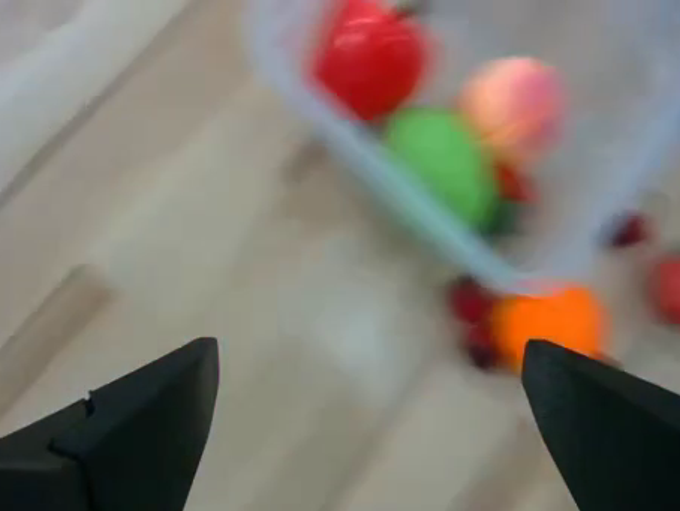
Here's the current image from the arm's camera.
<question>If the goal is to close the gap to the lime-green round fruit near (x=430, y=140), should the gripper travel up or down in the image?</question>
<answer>Up</answer>
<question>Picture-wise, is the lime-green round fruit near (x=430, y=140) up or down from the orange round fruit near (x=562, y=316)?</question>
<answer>Up</answer>
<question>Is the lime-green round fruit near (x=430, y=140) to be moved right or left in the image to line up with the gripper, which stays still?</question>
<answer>Left</answer>
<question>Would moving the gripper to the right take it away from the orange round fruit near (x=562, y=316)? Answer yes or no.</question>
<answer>No</answer>
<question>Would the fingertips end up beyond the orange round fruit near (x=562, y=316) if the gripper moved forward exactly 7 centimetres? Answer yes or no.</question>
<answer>No</answer>
